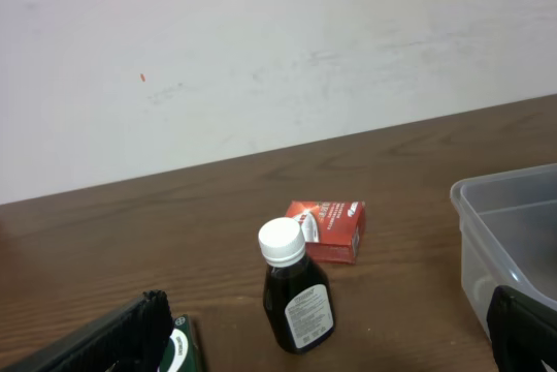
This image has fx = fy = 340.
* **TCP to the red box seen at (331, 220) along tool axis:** 228 mm
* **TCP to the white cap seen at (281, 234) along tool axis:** 114 mm
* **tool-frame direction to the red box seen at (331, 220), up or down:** down
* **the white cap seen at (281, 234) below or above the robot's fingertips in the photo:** above
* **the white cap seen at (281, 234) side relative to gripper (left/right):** left
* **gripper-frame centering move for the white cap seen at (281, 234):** left 26 mm; down 53 mm
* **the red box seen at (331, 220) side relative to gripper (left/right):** right
